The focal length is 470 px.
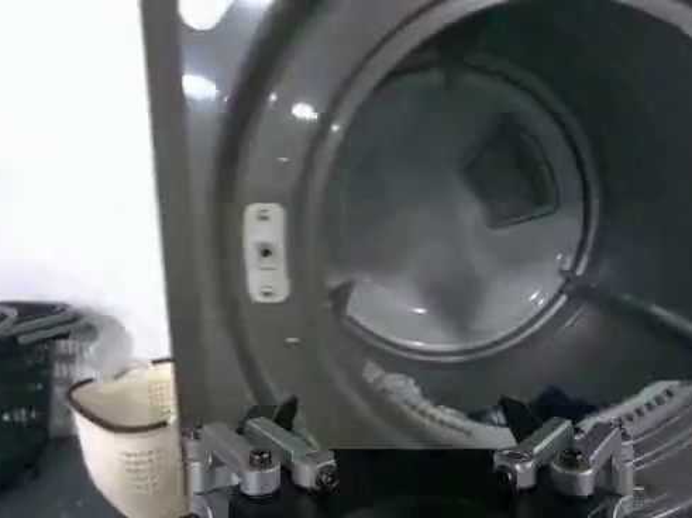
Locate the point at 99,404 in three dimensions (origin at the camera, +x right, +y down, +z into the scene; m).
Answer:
(-0.035, 0.021, 0.068)

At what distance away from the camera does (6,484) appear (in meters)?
0.065

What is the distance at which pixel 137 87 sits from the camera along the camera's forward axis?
7.0 cm

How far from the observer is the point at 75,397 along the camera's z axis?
66 millimetres

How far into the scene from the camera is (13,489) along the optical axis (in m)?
0.066

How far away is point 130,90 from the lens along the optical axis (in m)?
0.070

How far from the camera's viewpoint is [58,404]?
2.92 inches

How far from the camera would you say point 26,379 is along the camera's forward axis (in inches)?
2.68

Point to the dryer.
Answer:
[212, 183]

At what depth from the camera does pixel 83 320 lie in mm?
77
